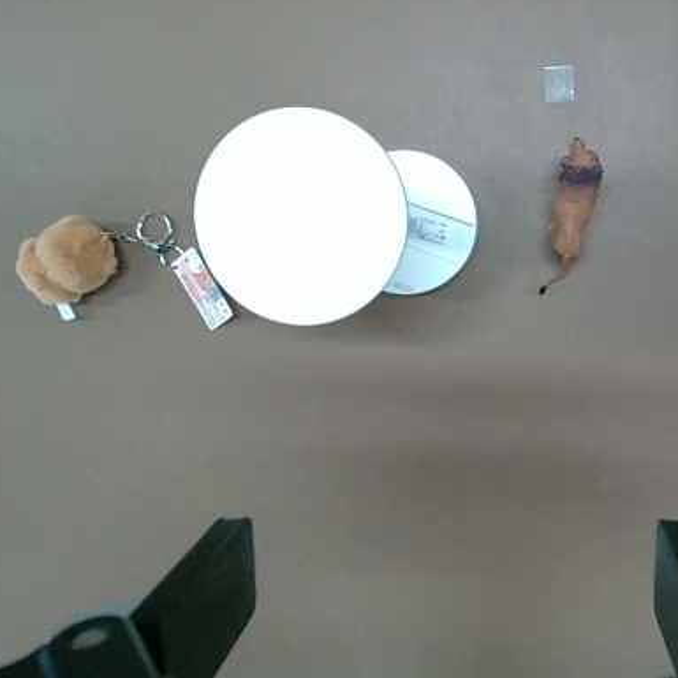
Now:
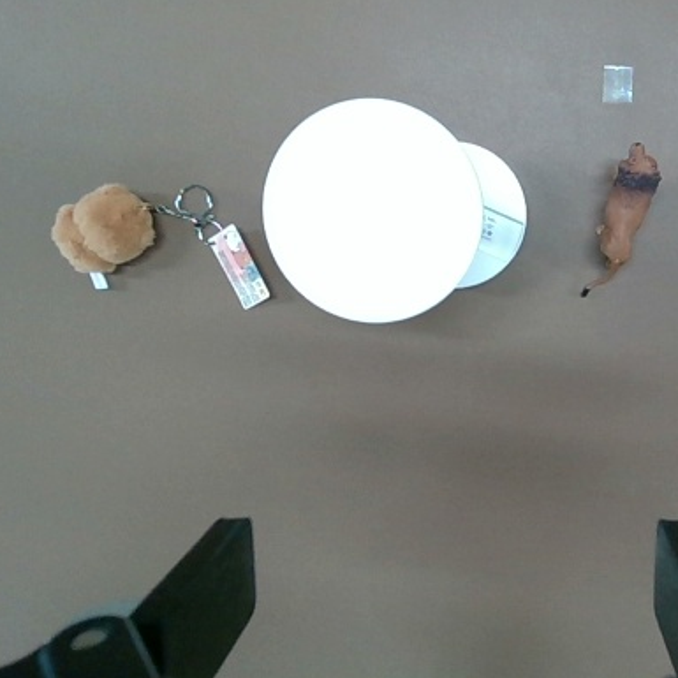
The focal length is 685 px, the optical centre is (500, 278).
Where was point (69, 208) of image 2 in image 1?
[31, 242]
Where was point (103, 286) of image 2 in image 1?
[70, 317]
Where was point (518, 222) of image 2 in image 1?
[468, 224]
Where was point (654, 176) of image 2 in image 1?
[595, 169]
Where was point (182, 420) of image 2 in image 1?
[156, 443]
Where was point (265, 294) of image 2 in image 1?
[228, 314]
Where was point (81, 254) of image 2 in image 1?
[46, 286]
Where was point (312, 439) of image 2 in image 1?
[285, 454]
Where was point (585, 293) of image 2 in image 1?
[543, 290]
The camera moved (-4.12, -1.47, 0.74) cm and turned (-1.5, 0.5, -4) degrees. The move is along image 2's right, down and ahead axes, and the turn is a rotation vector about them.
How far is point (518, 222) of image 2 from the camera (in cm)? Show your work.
Match in image 1: (468, 224)
Lens distortion: small
With the camera's turn undone = (468, 224) rotated by (1.5, -0.5, 4) degrees = (466, 204)
Disparity in x = 466 - 518 = -52 px
Pixels from centre = 466 - 500 = -34 px
Depth = (focal length × move right - pixels from centre × move ahead) / disparity = (685 × (-4.12) - (-34) × 0.74) / (-52) = (-2822.2 - (-25.16)) / (-52) = -2797.04 / (-52) = 53.8 cm
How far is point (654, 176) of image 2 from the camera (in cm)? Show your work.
Match in image 1: (595, 169)
Lens distortion: small
With the camera's turn undone = (595, 169) rotated by (1.5, -0.5, 4) degrees = (597, 157)
Disparity in x = 597 - 654 = -57 px
Pixels from centre = 597 - 500 = 97 px
Depth = (focal length × move right - pixels from centre × move ahead) / disparity = (685 × (-4.12) - 97 × 0.74) / (-57) = (-2822.2 - 71.78) / (-57) = -2893.98 / (-57) = 50.8 cm
